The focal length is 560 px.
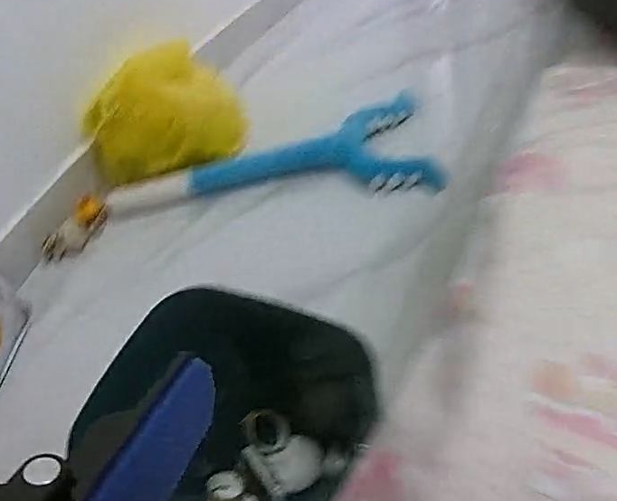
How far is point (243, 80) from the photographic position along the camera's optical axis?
134.0 cm

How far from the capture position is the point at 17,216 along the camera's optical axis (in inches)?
38.24

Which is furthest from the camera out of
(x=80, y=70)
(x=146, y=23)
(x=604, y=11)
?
(x=146, y=23)

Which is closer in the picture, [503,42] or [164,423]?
[164,423]

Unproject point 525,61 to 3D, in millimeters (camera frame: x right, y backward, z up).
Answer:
(501, -1183, 444)

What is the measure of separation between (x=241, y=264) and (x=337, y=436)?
373mm

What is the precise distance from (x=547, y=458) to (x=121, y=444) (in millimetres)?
156

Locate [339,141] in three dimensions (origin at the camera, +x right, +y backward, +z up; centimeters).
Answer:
(5.6, -101.5, 20.0)

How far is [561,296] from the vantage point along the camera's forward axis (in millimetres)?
228

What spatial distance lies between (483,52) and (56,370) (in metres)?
1.154

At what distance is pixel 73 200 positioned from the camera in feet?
3.468

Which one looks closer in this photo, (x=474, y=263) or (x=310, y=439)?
(x=474, y=263)

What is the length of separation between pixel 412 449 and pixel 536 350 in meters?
0.069

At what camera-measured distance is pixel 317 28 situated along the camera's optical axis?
4.878 ft

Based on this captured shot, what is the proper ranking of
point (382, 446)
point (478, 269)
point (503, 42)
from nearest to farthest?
point (382, 446) → point (478, 269) → point (503, 42)

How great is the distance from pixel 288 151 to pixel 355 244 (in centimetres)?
24.9

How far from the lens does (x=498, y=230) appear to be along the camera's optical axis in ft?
0.935

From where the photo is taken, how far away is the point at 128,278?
94.6 cm

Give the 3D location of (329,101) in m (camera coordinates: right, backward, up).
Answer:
(0.042, -1.204, 0.328)

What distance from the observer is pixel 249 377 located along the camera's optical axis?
1.956 ft

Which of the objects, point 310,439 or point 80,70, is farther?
point 80,70

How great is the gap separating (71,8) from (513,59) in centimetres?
99.6

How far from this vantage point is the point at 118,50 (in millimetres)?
1090
